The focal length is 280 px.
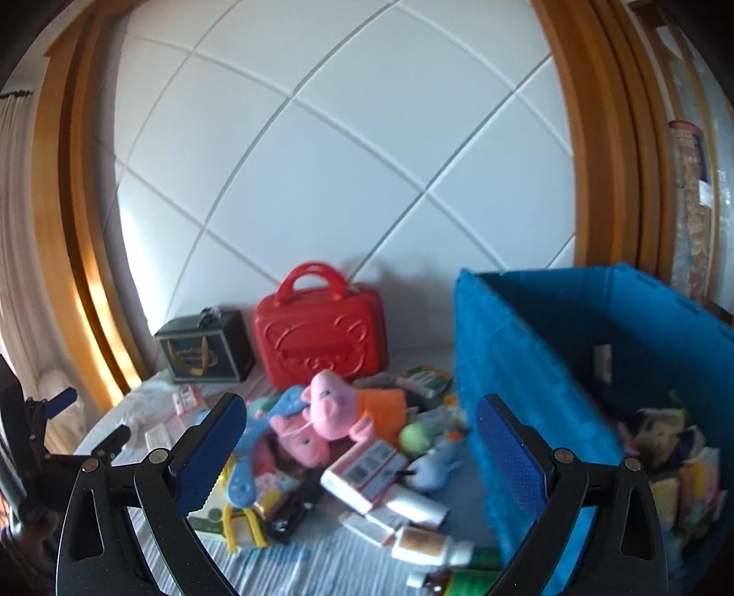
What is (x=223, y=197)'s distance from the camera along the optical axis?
654mm

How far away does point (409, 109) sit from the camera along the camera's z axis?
0.557 m

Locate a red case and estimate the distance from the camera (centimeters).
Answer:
[321,328], 59.4 centimeters

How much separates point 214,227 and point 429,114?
0.637 metres

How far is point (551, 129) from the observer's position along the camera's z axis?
536 millimetres

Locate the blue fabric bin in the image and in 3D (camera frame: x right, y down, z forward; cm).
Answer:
(542, 366), at (15.1, 4.5, 19.9)

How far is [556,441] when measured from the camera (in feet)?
0.492

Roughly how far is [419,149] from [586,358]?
632 mm

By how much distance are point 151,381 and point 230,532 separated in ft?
2.304

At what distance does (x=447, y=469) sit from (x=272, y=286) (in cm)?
61.5

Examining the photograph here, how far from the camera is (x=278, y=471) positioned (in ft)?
1.368

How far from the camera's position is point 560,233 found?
2.158ft

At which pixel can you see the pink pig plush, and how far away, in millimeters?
(330,408), 438 millimeters

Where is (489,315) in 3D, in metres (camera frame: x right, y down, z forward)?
(0.154, 0.003, 0.316)

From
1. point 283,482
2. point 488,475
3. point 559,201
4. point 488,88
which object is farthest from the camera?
point 559,201

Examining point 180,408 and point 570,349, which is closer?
point 570,349

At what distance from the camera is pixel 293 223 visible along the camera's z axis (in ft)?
2.238

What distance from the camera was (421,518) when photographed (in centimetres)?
31.8

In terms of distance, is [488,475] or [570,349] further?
[570,349]

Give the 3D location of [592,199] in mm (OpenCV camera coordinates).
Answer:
(605, -295, 507)
